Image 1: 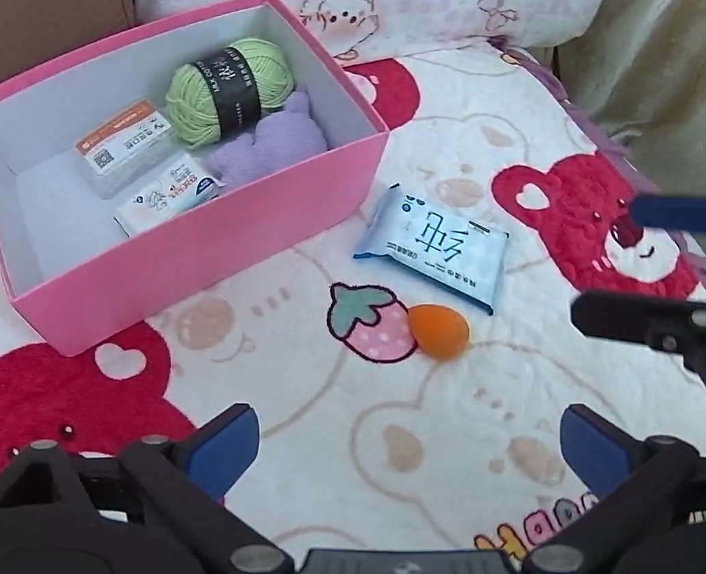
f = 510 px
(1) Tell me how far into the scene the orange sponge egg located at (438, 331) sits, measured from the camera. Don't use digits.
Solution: Fifteen inches.
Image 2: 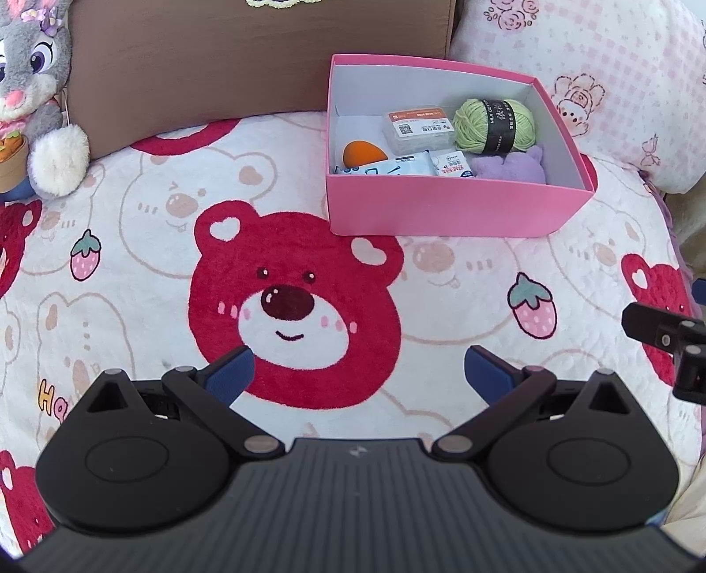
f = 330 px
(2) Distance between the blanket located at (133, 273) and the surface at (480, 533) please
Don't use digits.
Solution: Seventeen inches.
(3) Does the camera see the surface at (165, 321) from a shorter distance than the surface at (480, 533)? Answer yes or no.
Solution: No.
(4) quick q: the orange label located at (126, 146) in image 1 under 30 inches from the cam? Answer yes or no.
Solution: Yes.
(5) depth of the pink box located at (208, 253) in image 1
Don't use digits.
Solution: Fourteen inches.
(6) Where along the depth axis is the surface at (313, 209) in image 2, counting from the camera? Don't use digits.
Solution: Fifteen inches.
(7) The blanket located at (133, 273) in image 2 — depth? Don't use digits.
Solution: Thirteen inches.
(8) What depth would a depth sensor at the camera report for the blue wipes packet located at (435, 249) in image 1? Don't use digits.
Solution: Seventeen inches.
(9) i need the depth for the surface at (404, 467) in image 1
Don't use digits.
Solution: Fourteen inches.
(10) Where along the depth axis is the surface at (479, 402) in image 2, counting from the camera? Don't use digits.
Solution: Twelve inches.
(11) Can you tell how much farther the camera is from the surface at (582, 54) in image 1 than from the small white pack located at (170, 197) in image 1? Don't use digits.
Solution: Sixteen inches.
